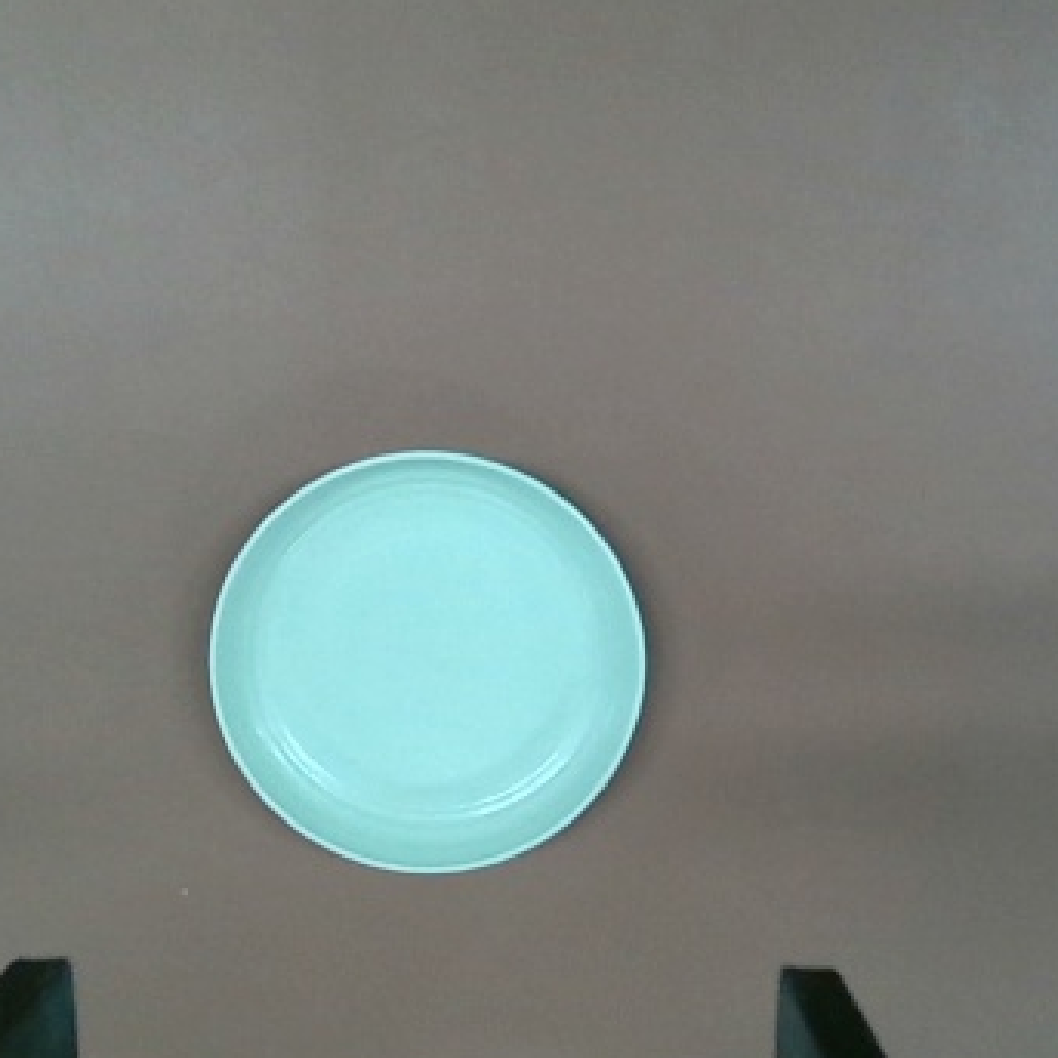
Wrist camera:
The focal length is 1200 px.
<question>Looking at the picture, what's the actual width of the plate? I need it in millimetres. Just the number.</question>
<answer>198</answer>
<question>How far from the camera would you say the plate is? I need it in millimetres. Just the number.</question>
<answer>562</answer>
